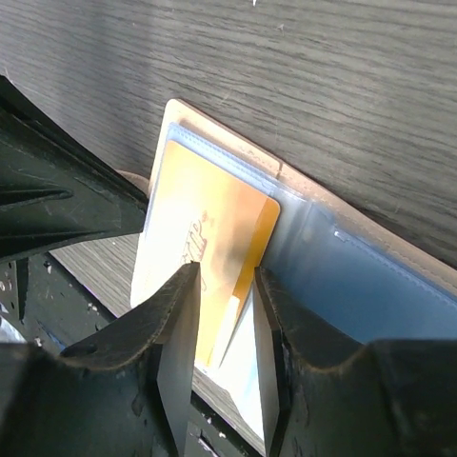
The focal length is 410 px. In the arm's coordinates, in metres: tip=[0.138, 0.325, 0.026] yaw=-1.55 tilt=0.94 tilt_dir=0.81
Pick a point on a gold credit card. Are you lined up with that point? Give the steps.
Gold credit card: at (212, 216)
Spot straight below the gripper: (233, 272)
Error right in the picture ≈ -0.011 m
Error up in the picture ≈ 0.019 m
Picture right, in the arm's axes = (cos(yaw), sin(yaw)) = (cos(-1.55), sin(-1.55)) = (0.021, -1.000)
Picture up, in the arm's axes = (-sin(yaw), cos(yaw)) = (1.000, 0.021)
Move = error right × picture right + error up × picture up = -0.011 × (0.021, -1.000) + 0.019 × (1.000, 0.021) = (0.019, 0.011) m
Goal = tip + move = (0.138, 0.325) + (0.019, 0.011) = (0.157, 0.336) m
Length of the move = √(0.019² + 0.011²) = 0.022 m
Lined up (within 0.02 m)? 0.022 ≥ 0.02, so no
